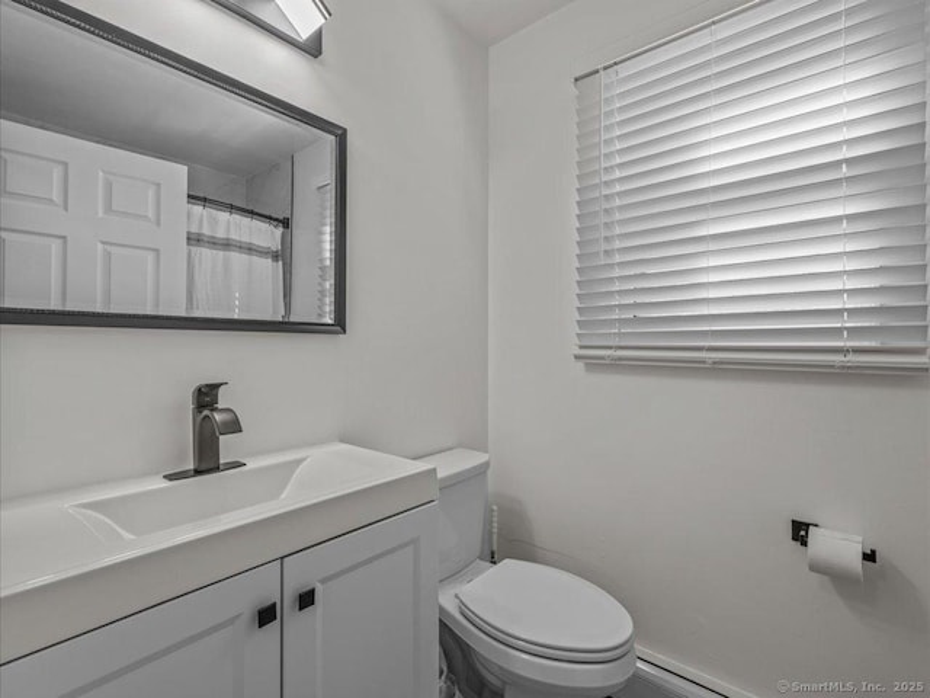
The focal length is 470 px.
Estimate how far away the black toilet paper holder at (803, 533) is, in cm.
128.9
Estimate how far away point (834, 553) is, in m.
1.188
